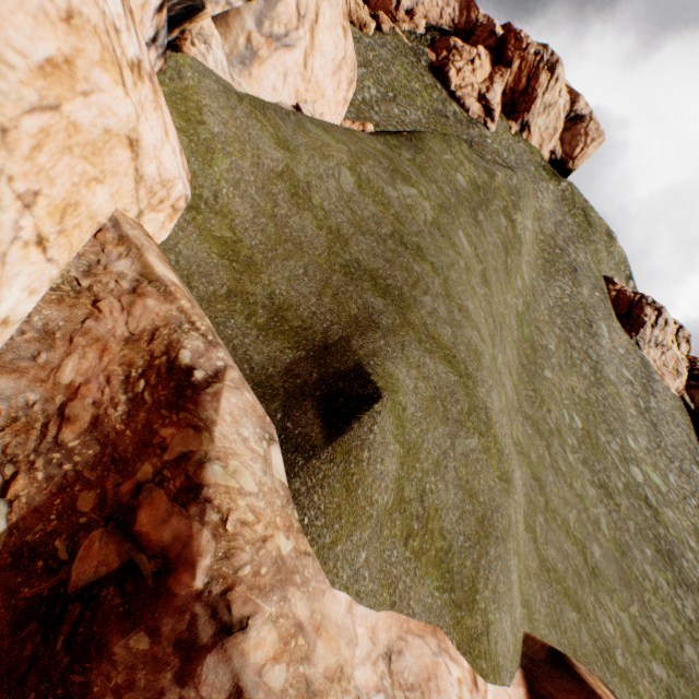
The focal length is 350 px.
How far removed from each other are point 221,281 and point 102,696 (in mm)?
7026

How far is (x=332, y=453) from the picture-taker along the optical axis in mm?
6547

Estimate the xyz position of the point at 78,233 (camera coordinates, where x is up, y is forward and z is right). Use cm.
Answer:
(182, 548, -426)

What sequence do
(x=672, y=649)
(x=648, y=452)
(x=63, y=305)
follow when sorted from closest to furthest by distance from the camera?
1. (x=63, y=305)
2. (x=672, y=649)
3. (x=648, y=452)

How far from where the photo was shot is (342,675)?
4828 mm

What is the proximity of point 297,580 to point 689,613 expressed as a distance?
23063 millimetres

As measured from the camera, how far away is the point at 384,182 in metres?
14.4

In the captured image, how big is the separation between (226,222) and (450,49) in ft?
195

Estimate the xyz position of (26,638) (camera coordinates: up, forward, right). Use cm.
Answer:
(-329, 397, -367)

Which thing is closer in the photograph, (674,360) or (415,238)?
(415,238)

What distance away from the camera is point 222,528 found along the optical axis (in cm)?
438

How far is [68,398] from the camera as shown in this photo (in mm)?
5062

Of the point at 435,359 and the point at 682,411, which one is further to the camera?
the point at 682,411

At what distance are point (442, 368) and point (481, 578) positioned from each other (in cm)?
510

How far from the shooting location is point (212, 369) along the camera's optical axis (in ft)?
19.5

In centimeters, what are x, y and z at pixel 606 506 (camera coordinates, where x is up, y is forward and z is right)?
(-844, 1883, 1386)

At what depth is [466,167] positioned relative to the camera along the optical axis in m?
24.0

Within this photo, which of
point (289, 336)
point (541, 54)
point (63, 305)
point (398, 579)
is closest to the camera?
point (63, 305)

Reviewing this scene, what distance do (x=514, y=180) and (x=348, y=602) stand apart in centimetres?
3244

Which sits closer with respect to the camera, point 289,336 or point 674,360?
point 289,336

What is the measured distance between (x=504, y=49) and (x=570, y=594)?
68.5 m

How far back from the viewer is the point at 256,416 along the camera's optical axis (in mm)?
6121

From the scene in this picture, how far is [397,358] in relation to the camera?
354 inches
